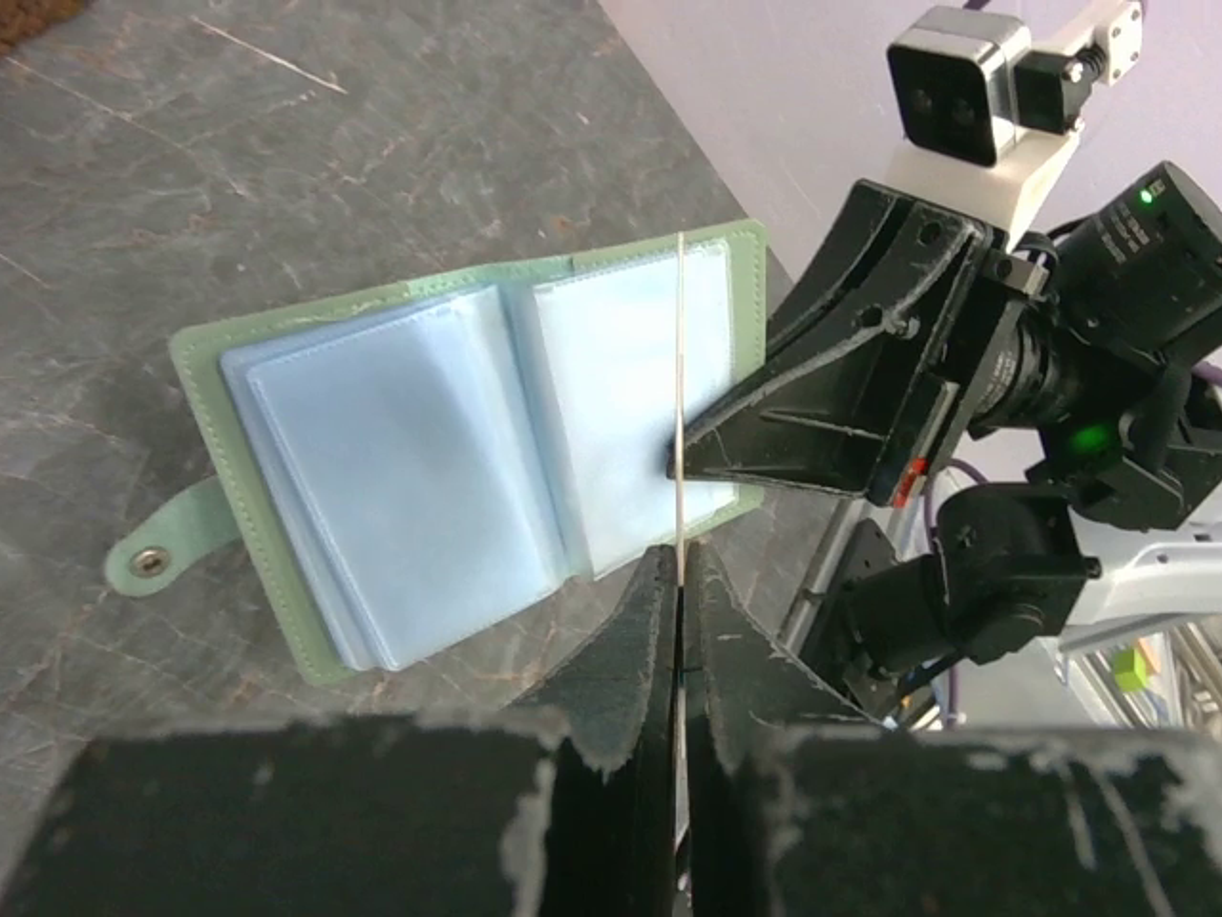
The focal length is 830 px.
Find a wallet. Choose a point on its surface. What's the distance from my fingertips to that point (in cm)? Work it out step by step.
Where the fingertips would meet: at (682, 564), depth ≈ 14.9 cm
Wallet: at (434, 411), depth ≈ 21.3 cm
Forward = object depth - fingertip depth = 21.3 - 14.9 = 6.4 cm
Right of the fingertips ≈ -6.5 cm
Down from the fingertips ≈ -3.1 cm
Distance = sqrt(forward^2 + right^2 + down^2) = sqrt(6.4^2 + (-6.5)^2 + (-3.1)^2) = 9.6 cm
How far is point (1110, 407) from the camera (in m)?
0.35
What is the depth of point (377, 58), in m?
0.44
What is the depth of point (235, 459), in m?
0.20
